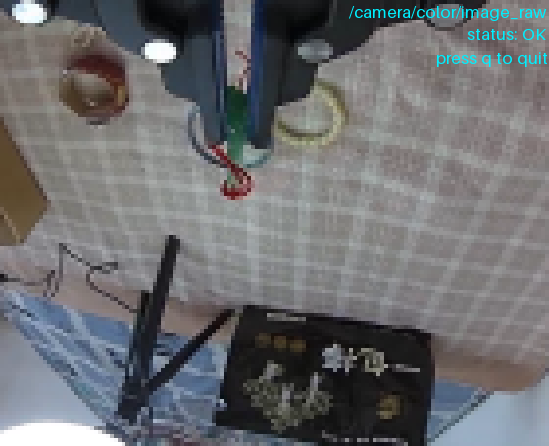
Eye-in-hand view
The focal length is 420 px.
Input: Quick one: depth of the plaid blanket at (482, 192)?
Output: 303 mm
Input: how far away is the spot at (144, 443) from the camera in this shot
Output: 1023 mm
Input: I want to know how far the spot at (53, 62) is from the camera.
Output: 301 mm
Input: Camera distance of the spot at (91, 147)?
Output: 364 mm
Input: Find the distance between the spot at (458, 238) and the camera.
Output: 343 mm
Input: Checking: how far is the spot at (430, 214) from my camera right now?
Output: 333 mm
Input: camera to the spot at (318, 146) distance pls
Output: 317 mm
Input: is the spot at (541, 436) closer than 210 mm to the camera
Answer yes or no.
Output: no
